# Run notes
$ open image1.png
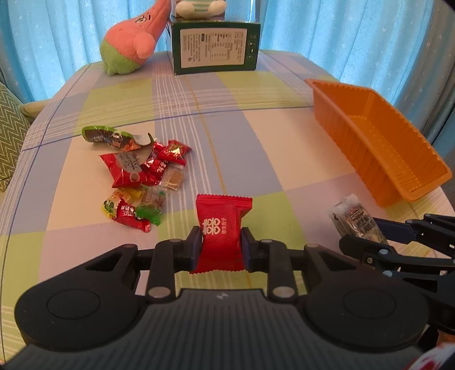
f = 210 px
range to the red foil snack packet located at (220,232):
0.144 meters.
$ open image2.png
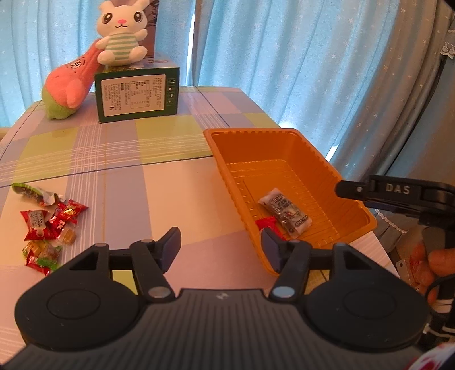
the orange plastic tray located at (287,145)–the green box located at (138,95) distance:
0.363 meters.
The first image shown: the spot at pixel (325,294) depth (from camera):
0.055 meters.
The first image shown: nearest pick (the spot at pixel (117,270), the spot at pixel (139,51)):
The spot at pixel (117,270).
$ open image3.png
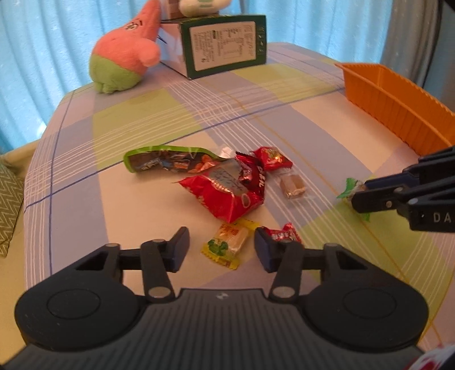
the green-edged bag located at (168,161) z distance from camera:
0.210 meters.
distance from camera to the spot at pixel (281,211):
0.191 meters.
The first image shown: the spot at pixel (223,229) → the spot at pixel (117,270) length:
0.086 meters.
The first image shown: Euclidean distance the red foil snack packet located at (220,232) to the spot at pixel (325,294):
0.095 meters.
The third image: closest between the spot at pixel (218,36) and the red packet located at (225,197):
The red packet located at (225,197).
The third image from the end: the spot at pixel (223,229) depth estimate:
0.145 meters.
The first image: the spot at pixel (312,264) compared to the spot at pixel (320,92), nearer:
The spot at pixel (312,264).
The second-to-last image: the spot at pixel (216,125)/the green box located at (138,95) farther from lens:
The spot at pixel (216,125).
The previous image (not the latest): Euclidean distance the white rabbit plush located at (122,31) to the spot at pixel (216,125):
0.332 meters.
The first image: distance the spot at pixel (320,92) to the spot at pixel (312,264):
0.312 meters.
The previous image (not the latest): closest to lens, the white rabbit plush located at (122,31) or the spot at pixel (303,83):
The white rabbit plush located at (122,31).
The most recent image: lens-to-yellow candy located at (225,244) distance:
0.160 meters.
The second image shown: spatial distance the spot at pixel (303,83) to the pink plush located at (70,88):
0.872 meters.
